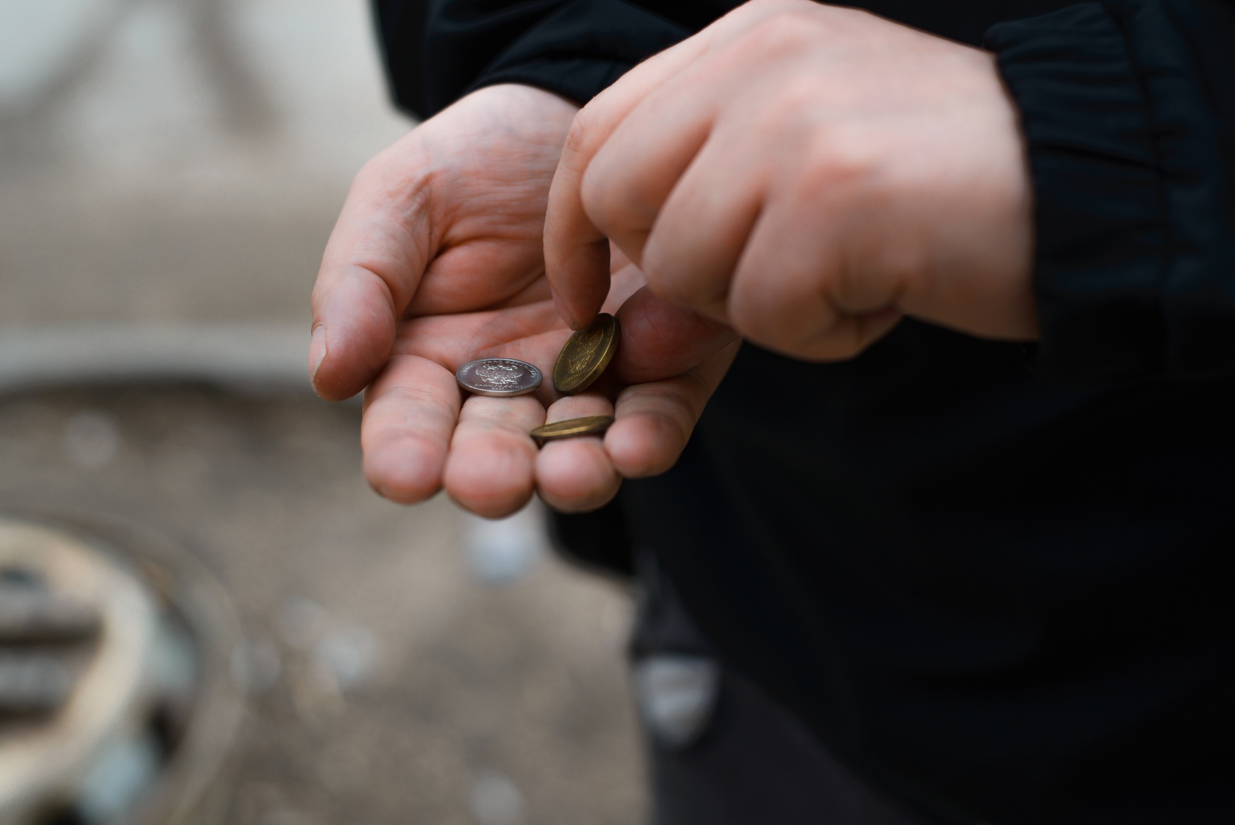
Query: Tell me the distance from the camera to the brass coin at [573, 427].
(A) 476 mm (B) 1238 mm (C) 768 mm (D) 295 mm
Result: (D)
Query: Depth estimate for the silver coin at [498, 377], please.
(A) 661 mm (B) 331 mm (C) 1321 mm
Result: (B)
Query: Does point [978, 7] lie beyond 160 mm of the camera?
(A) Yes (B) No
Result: (A)
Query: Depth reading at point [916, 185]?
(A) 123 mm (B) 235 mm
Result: (B)
